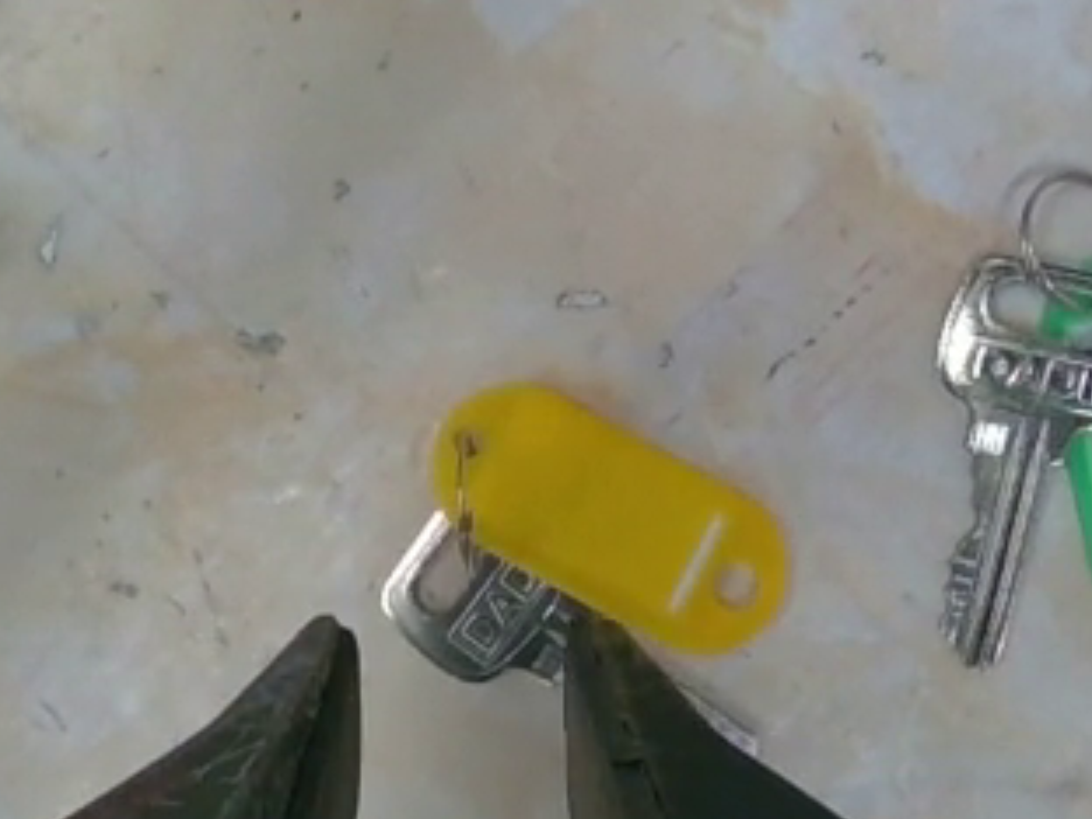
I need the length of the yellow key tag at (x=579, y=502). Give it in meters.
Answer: About 0.05 meters.
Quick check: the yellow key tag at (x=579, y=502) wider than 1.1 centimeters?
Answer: yes
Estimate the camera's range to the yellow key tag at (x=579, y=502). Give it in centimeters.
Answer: 18 centimeters or so.
